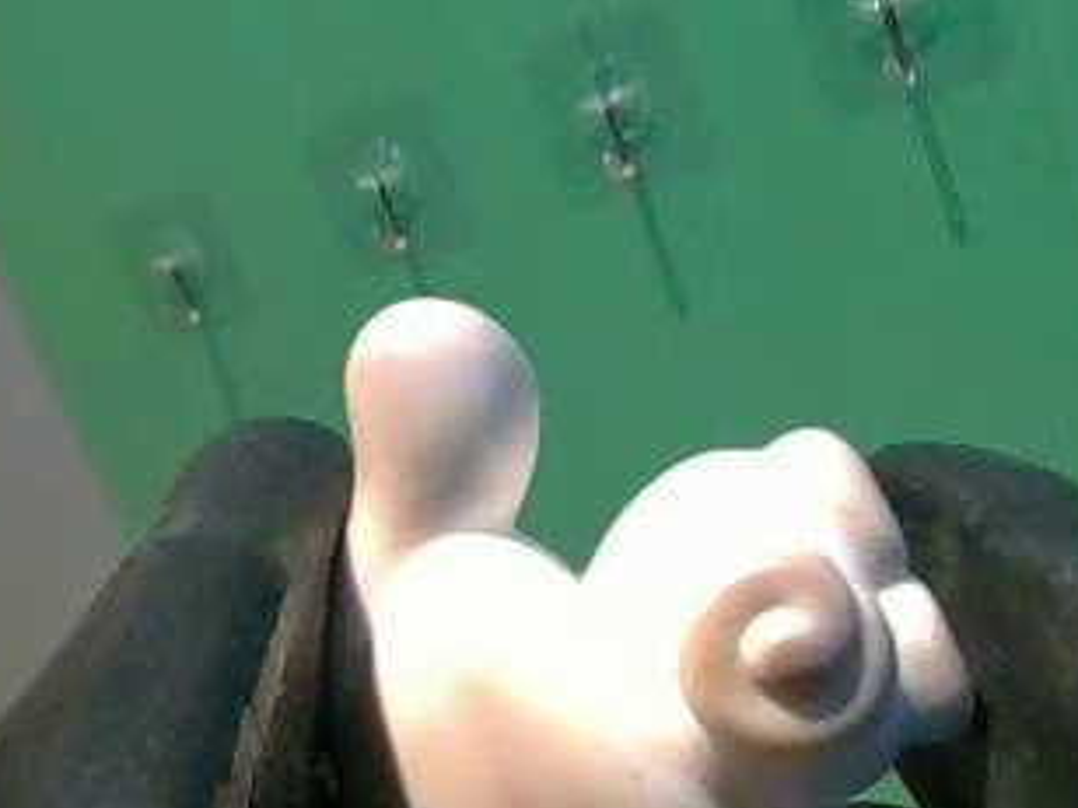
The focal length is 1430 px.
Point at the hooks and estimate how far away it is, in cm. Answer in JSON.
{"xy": [607, 127], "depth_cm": 43.0}
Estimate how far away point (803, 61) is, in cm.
39.8
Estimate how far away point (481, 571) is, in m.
0.077
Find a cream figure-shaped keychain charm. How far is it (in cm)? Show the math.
Pixel: (600, 802)
Endpoints: (358, 698), (967, 674)
Apparent span = √((967 - 358)² + (698 - 674)²) = 609 px
Physical span ≈ 3.2 cm
Distance = focal length · physical span / apparent span = 1430 · 3.2 / 609 = 7.5 cm
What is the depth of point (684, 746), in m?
0.071
